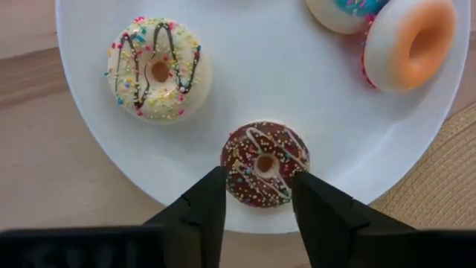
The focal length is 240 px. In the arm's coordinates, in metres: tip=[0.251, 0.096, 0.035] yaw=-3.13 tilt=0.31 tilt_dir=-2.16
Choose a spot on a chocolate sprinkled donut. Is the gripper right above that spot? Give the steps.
Chocolate sprinkled donut: at (265, 152)
Going straight down, the gripper lands at: (257, 173)
Offset right in the image ≈ 0.004 m
Offset up in the image ≈ 0.010 m
Image right, in the arm's axes = (cos(yaw), sin(yaw)) = (cos(-3.13), sin(-3.13)) = (-1.000, -0.012)
Image up, in the arm's axes = (-sin(yaw), cos(yaw)) = (0.012, -1.000)
Move = offset right · image right + offset up · image up = 0.004 · (-1.000, -0.012) + 0.010 · (0.012, -1.000) = (-0.004, -0.010) m
Target = tip + move = (0.251, 0.096) + (-0.004, -0.010) = (0.247, 0.086) m
Distance to move = √((-0.004)² + (-0.010)²) = 0.011 m
Lined up (within 0.02 m)? 0.011 < 0.02, so yes
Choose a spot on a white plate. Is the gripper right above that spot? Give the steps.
White plate: at (288, 80)
Going straight down, the gripper lands at: (257, 173)
Offset right in the image ≈ 0.022 m
Offset up in the image ≈ 0.047 m
Image right, in the arm's axes = (cos(yaw), sin(yaw)) = (cos(-3.13), sin(-3.13)) = (-1.000, -0.012)
Image up, in the arm's axes = (-sin(yaw), cos(yaw)) = (0.012, -1.000)
Move = offset right · image right + offset up · image up = 0.022 · (-1.000, -0.012) + 0.047 · (0.012, -1.000) = (-0.021, -0.047) m
Target = tip + move = (0.251, 0.096) + (-0.021, -0.047) = (0.230, 0.049) m
Distance to move = √((-0.021)² + (-0.047)²) = 0.051 m
Lined up (within 0.02 m)? 0.051 ≥ 0.02, so no
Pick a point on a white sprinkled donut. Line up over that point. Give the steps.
White sprinkled donut: at (158, 74)
Going straight down, the gripper lands at: (257, 173)
Offset right in the image ≈ -0.045 m
Offset up in the image ≈ 0.048 m
Image right, in the arm's axes = (cos(yaw), sin(yaw)) = (cos(-3.13), sin(-3.13)) = (-1.000, -0.012)
Image up, in the arm's axes = (-sin(yaw), cos(yaw)) = (0.012, -1.000)
Move = offset right · image right + offset up · image up = -0.045 · (-1.000, -0.012) + 0.048 · (0.012, -1.000) = (0.046, -0.047) m
Target = tip + move = (0.251, 0.096) + (0.046, -0.047) = (0.297, 0.049) m
Distance to move = √(0.046² + (-0.047)²) = 0.066 m
Lined up before the move (within 0.02 m)? 0.066 ≥ 0.02, so no
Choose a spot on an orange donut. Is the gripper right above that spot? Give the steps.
Orange donut: at (410, 36)
Going straight down, the gripper lands at: (257, 173)
Offset right in the image ≈ 0.069 m
Offset up in the image ≈ 0.064 m
Image right, in the arm's axes = (cos(yaw), sin(yaw)) = (cos(-3.13), sin(-3.13)) = (-1.000, -0.012)
Image up, in the arm's axes = (-sin(yaw), cos(yaw)) = (0.012, -1.000)
Move = offset right · image right + offset up · image up = 0.069 · (-1.000, -0.012) + 0.064 · (0.012, -1.000) = (-0.068, -0.065) m
Target = tip + move = (0.251, 0.096) + (-0.068, -0.065) = (0.183, 0.031) m
Distance to move = √((-0.068)² + (-0.065)²) = 0.094 m
Lined up (within 0.02 m)? 0.094 ≥ 0.02, so no
